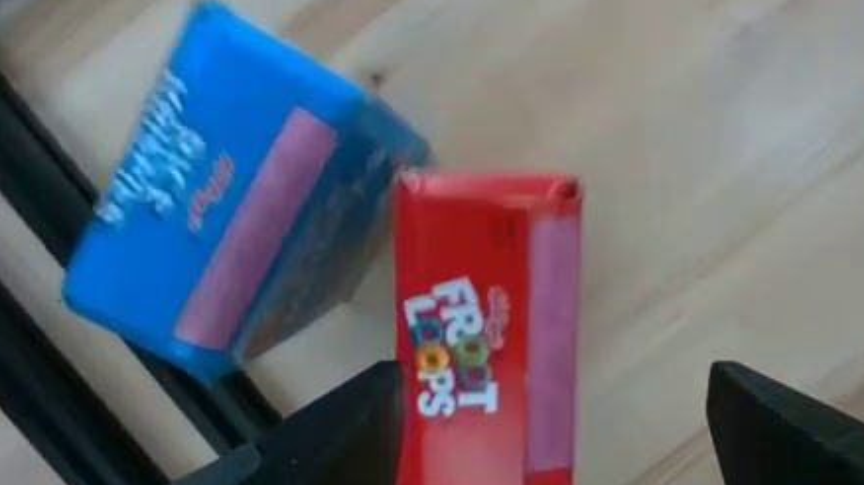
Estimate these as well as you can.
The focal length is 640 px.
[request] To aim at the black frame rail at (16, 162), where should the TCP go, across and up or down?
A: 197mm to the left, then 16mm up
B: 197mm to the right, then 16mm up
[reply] A
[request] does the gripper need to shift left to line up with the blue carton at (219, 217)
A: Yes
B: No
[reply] A
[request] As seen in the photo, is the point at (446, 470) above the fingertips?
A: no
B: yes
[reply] A
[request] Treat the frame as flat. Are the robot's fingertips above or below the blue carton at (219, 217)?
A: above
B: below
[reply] B
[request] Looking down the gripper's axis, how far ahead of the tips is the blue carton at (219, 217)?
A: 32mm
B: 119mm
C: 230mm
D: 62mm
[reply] A
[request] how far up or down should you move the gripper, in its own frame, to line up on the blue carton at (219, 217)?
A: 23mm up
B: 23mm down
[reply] A
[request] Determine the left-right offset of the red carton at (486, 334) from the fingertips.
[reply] 15mm to the left.
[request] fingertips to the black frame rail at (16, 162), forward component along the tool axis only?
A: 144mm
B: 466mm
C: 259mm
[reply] A
